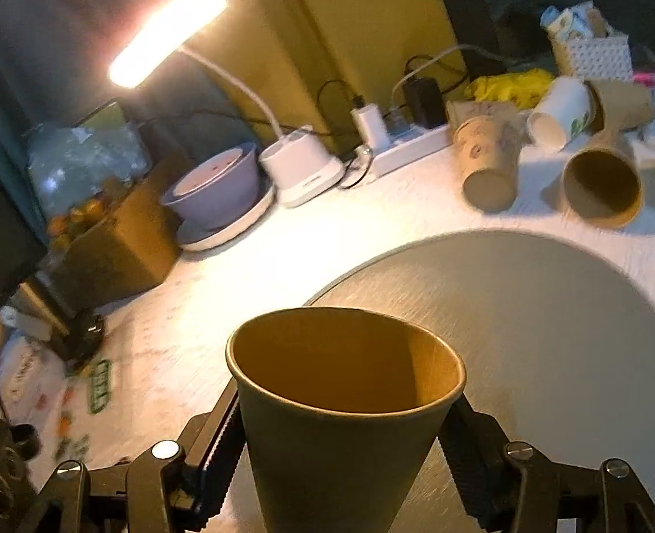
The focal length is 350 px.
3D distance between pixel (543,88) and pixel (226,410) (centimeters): 49.2
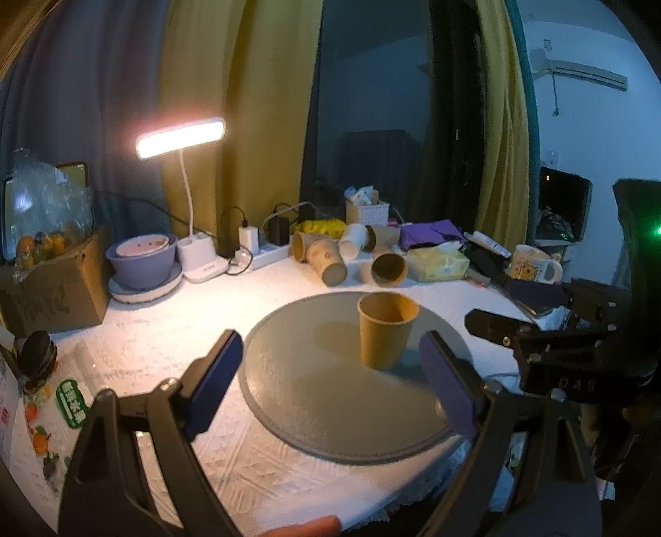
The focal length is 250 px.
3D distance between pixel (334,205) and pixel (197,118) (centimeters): 54.0
